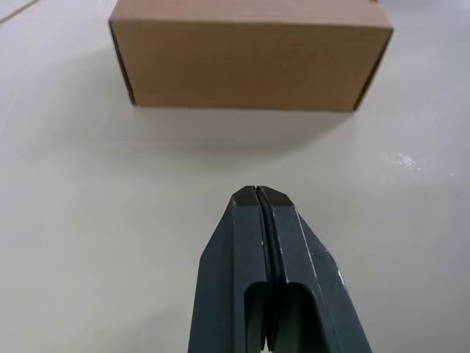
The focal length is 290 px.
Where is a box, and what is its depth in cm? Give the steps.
Position in the image: (272, 54)
Edges: (117, 55), (382, 55)
Span in pixels = 382 − 117 = 265 px
True span ≈ 15.7 cm
Distance = focal length × true span ÷ span in pixels = 290 × 15.7 ÷ 265 = 17.2 cm
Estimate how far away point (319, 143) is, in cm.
18.5
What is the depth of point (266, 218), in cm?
7.1
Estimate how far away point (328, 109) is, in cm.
20.1
